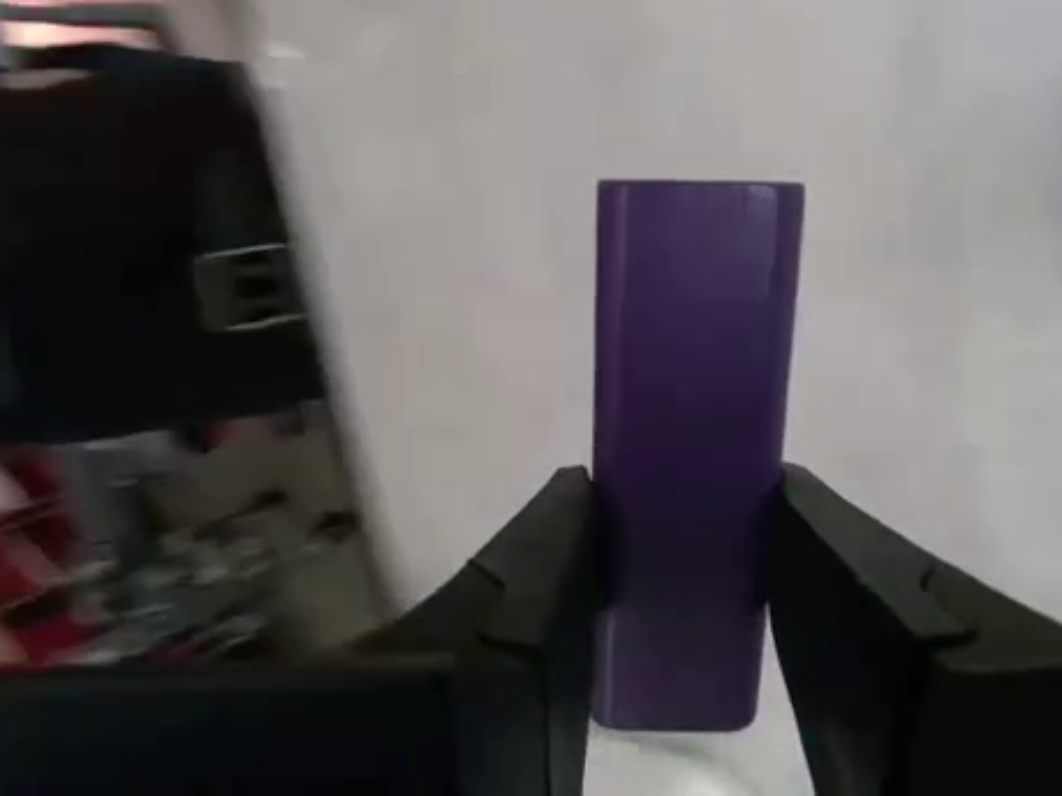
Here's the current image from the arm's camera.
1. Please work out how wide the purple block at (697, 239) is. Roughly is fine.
2 centimetres
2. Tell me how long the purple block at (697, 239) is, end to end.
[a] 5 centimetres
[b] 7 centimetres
b
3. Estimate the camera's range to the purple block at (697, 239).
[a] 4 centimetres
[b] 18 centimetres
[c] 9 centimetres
c
